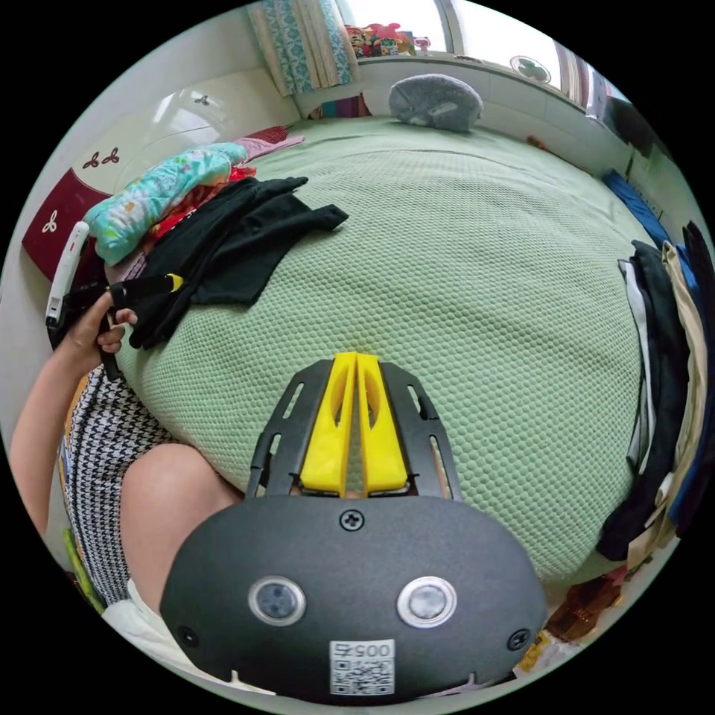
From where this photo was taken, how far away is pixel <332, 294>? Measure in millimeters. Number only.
196

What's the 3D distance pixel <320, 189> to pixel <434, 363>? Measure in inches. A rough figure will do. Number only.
14

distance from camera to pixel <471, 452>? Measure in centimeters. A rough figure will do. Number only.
13

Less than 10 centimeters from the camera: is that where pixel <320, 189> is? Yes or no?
no

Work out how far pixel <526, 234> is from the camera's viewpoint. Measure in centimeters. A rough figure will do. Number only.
20

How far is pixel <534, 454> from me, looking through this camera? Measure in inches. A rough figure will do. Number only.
5

